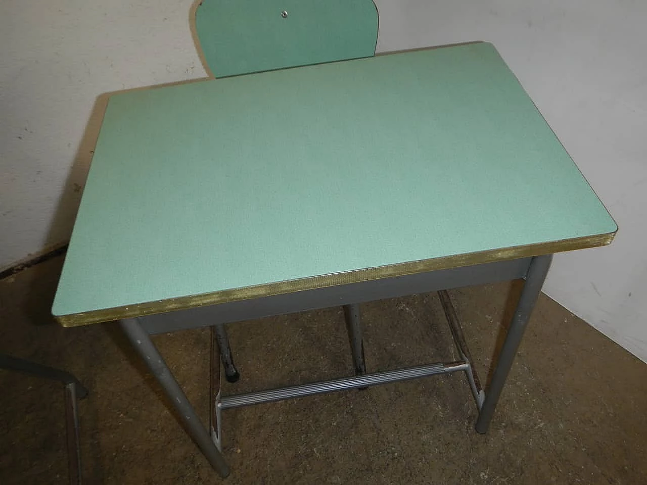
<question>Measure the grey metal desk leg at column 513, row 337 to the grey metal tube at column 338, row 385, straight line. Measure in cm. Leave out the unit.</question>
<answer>40.3</answer>
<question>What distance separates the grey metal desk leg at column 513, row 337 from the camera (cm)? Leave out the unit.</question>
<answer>110.0</answer>
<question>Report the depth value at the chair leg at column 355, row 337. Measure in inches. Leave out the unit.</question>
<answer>54.9</answer>
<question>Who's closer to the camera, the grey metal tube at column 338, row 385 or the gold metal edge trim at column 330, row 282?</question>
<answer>gold metal edge trim</answer>
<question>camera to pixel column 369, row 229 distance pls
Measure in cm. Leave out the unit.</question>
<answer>92.0</answer>
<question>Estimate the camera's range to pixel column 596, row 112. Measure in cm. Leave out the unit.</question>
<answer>125.5</answer>
